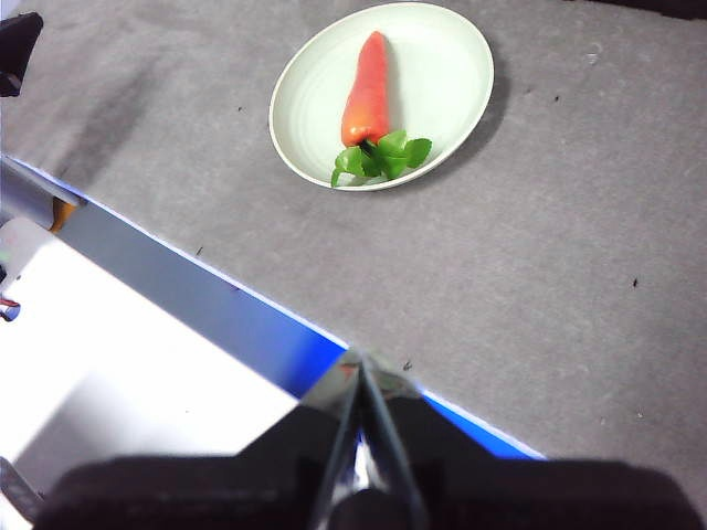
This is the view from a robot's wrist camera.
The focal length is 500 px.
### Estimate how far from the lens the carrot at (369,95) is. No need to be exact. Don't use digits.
forty-two centimetres

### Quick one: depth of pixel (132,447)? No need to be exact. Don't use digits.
thirty-eight centimetres

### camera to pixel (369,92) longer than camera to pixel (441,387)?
yes

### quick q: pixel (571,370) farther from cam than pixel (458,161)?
no

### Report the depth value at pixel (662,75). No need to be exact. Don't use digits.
thirty-eight centimetres

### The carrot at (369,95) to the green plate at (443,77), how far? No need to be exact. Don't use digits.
seven centimetres

